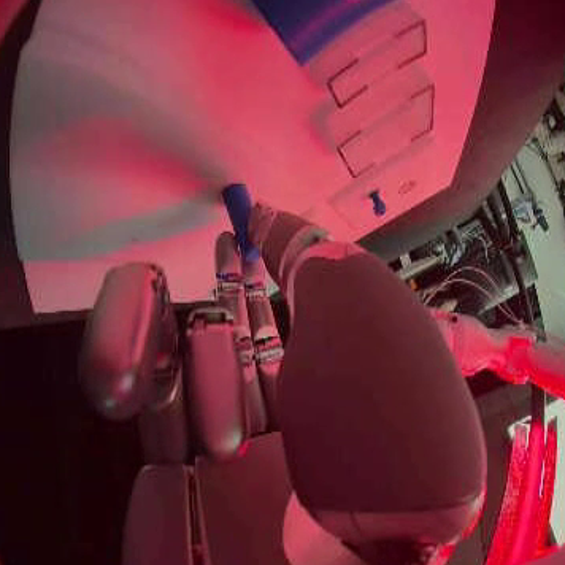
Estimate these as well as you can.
Estimate the extra distance from the camera to the spot at pixel (476, 237) compared with the small blue peg at (238, 216). Use cm. Tell me briefly.
=> By about 88.5 centimetres.
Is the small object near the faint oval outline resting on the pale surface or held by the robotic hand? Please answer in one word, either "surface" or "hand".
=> Surface
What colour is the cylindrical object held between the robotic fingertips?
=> It is blue.
Check: the spot at pixel (178, 157) nearer than 20 centimetres to camera? Reply YES or NO.
=> YES.
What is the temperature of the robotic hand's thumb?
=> The temperature of the thumb cannot be determined from the photo.
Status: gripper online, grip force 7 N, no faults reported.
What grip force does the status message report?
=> The grip force is 7 N.
Now find how far the small blue peg at (238, 216) is from the spot at pixel (178, 157). Use cm. Tell me briefly.
=> Around 4.5 centimetres.
